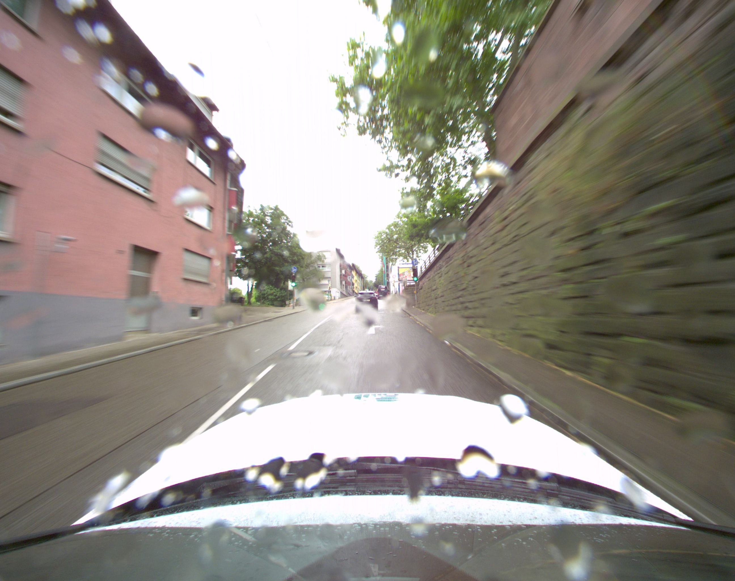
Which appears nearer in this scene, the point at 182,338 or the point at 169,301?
the point at 182,338

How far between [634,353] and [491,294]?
15.4 ft

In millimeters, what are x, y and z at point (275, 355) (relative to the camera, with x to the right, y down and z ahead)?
(-2418, 1629, 6853)

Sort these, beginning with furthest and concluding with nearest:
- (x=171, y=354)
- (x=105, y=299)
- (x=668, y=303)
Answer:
(x=105, y=299) > (x=171, y=354) > (x=668, y=303)

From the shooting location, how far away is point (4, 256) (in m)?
6.45

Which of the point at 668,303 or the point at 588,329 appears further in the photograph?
the point at 588,329

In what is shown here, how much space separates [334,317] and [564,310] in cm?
1255

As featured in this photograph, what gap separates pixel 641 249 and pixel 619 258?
303mm

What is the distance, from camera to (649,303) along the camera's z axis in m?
3.38

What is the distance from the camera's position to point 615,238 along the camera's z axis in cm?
405

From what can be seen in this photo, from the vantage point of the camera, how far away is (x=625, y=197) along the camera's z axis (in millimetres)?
3971

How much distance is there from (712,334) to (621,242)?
1660 millimetres

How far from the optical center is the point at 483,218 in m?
9.74

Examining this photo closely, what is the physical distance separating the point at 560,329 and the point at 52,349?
12.2 m

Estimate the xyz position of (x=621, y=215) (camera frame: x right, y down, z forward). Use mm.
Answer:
(3651, -1062, 4037)

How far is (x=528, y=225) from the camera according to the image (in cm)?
665

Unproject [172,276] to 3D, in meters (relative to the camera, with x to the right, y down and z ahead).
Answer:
(-8.57, -0.51, 11.77)

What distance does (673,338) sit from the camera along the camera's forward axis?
10.1ft

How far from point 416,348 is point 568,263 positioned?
12.8 ft

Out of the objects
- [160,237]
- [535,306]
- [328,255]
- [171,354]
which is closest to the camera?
[535,306]

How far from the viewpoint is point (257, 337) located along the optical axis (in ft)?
32.4

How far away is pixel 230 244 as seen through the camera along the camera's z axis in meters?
15.9

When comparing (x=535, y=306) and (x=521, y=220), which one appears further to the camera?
(x=521, y=220)
